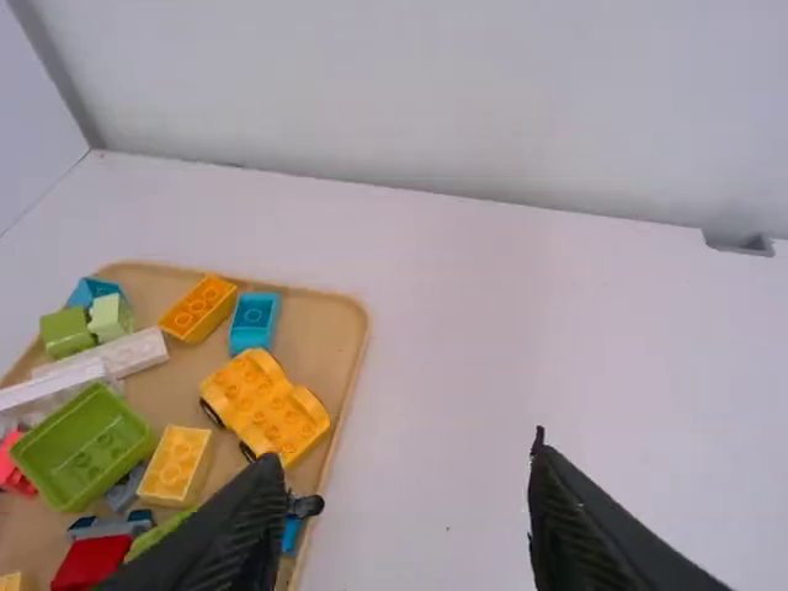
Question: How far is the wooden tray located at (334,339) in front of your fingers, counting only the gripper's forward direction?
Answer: 28.4 cm

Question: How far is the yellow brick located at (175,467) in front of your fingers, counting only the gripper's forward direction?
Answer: 16.5 cm

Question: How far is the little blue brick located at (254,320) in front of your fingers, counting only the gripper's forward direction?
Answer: 27.8 cm

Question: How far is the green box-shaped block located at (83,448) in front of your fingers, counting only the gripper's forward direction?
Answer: 17.6 cm

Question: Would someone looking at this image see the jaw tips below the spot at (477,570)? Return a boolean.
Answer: false

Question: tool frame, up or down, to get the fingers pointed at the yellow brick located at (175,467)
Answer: down

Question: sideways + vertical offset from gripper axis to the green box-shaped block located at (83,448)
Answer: left 21.9 cm, then down 16.0 cm

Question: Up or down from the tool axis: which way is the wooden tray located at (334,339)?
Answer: down

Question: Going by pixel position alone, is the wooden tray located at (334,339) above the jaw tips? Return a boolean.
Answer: true

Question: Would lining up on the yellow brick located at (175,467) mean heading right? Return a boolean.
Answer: false

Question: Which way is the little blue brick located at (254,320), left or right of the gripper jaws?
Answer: left

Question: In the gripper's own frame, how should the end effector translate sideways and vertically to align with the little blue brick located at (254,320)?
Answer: left 12.4 cm, then down 11.7 cm

